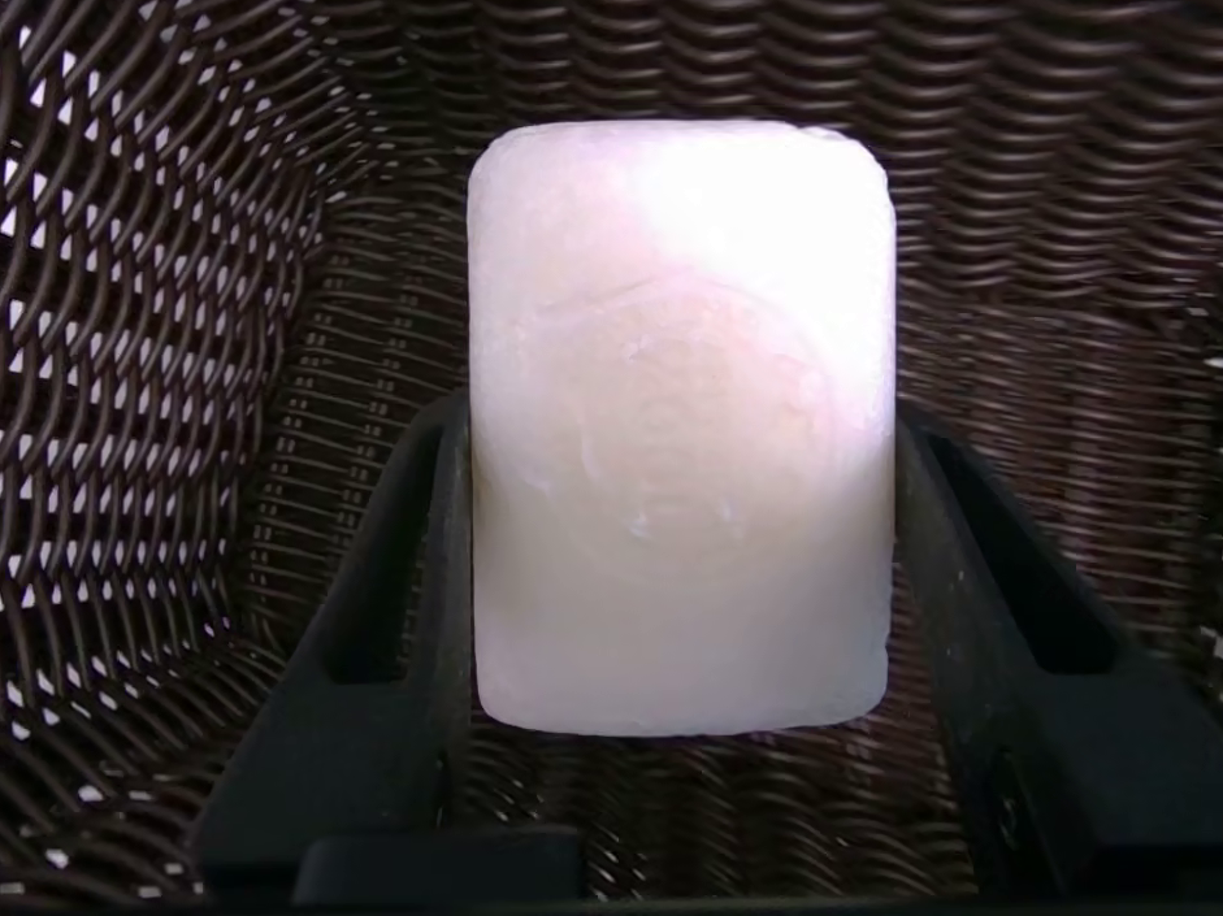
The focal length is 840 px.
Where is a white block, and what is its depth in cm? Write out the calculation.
Position in the image: (685, 242)
Edge pixels: (681, 122), (681, 733)
Apparent size = 733 − 122 = 611 px
True size ≈ 11.2 cm
Depth = focal length × true size / apparent size = 840 × 11.2 / 611 = 15.4 cm
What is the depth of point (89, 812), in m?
0.147
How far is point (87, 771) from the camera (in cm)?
15.4
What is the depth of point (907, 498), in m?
0.151
